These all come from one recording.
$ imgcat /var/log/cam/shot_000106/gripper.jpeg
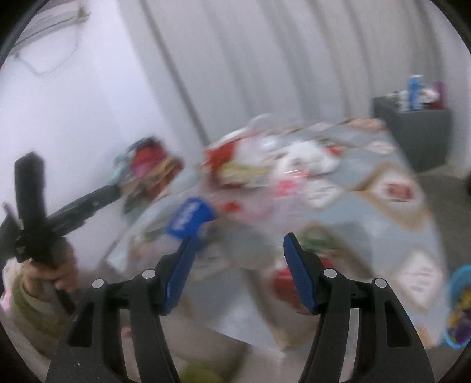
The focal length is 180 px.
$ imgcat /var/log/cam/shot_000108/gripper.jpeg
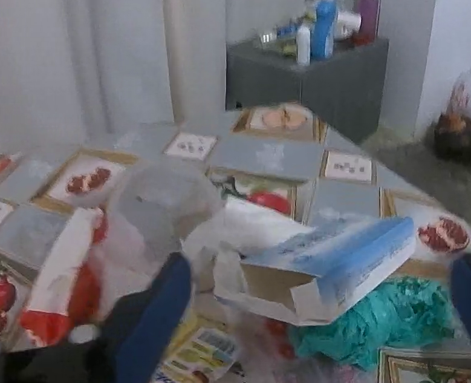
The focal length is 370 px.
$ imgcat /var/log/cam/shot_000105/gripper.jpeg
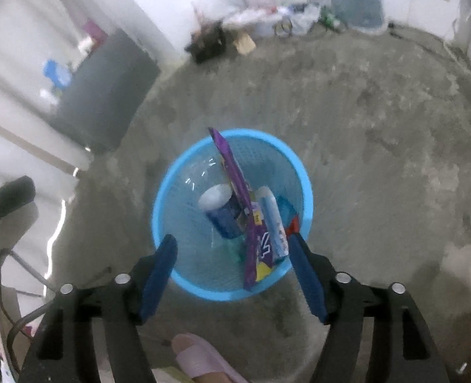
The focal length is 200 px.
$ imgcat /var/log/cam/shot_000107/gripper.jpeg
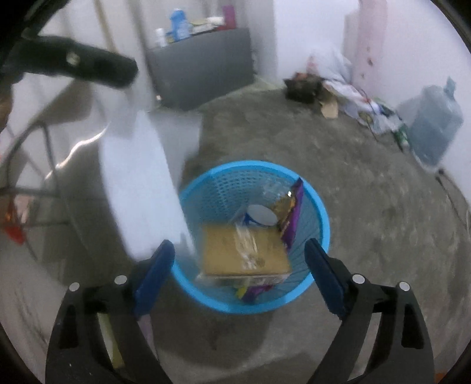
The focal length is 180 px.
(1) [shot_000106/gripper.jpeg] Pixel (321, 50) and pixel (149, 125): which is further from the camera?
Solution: pixel (149, 125)
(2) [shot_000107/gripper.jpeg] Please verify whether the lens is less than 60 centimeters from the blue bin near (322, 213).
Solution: Yes
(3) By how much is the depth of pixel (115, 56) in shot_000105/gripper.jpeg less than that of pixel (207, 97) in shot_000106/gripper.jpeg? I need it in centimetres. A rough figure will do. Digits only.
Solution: 57
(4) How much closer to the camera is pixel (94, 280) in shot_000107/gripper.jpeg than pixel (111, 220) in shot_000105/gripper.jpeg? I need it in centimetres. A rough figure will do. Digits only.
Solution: 31
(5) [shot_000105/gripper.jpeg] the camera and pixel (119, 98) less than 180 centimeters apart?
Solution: Yes
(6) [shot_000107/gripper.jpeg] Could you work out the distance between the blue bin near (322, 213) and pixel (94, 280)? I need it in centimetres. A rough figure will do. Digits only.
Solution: 71
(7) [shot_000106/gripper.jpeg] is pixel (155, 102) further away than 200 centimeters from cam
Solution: No
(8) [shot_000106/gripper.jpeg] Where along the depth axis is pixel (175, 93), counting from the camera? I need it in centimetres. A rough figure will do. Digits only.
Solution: 123
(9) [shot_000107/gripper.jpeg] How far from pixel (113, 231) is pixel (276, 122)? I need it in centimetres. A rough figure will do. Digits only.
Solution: 79
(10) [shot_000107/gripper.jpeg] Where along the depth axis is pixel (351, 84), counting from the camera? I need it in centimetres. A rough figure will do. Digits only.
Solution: 75
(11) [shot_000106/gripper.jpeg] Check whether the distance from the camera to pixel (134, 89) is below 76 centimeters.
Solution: No
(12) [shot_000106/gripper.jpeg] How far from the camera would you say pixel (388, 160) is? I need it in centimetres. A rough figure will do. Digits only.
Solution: 29
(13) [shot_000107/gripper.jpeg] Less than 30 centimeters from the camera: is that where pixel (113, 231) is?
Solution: No
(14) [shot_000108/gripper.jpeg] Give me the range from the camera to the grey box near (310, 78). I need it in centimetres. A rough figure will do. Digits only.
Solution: 97
